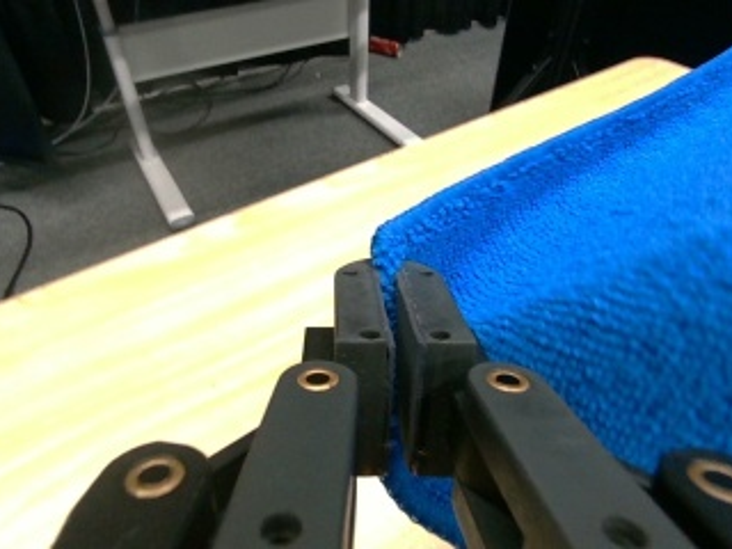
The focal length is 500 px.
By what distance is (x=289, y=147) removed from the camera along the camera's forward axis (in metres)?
1.569

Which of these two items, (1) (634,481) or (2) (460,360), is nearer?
(1) (634,481)

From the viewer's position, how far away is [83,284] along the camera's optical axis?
0.921 ft

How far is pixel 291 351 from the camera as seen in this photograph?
25.4cm

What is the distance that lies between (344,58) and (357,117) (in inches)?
19.95

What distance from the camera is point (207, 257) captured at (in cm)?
30.0

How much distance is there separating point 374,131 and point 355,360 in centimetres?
164.4

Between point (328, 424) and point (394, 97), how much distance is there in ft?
6.217

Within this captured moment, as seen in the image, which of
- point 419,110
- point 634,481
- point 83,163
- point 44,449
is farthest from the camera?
point 419,110

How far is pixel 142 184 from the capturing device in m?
1.406

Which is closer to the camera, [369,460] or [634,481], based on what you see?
[634,481]

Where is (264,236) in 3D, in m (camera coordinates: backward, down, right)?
(-0.316, -0.024, -0.066)

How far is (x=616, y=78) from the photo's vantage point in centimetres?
48.7

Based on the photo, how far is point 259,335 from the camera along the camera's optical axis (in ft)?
0.855

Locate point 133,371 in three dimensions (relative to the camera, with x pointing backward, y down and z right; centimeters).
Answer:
(-24.2, 4.9, -11.7)

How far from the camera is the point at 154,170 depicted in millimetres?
1394

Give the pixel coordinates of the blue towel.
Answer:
(639, 275)

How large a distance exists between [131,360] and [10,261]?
1190mm
